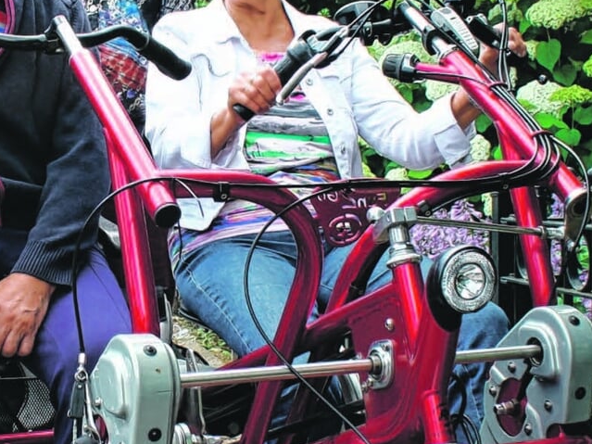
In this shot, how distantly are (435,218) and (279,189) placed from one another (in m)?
0.29

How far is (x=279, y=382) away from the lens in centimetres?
281

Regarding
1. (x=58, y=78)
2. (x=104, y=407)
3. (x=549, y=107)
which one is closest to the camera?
(x=104, y=407)

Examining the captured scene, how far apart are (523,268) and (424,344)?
149 centimetres

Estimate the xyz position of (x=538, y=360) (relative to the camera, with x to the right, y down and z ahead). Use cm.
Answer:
(46, 26, 263)

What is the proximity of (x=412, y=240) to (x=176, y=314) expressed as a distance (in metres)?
1.03

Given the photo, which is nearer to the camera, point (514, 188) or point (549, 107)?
point (514, 188)

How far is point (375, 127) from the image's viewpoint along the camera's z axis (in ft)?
12.2

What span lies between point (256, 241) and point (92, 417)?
0.45m

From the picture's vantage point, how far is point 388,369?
248 centimetres

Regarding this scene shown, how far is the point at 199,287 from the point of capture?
3.27m

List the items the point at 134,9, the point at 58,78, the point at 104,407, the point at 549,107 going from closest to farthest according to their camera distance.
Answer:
1. the point at 104,407
2. the point at 58,78
3. the point at 134,9
4. the point at 549,107

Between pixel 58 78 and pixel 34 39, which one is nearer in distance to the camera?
pixel 34 39

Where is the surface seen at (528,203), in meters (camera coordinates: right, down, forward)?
(0.48, -0.04, 2.87)

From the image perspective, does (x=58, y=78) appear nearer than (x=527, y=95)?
Yes

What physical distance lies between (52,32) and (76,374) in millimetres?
723

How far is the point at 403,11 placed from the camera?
112 inches

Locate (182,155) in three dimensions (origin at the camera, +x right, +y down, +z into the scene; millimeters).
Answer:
(-276, -164, 3233)

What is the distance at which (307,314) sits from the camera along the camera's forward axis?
8.80ft

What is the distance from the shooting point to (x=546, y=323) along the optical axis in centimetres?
264

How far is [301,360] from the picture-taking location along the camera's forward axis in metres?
2.86

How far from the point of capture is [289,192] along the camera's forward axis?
2.48 metres

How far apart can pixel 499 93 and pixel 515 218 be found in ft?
2.16
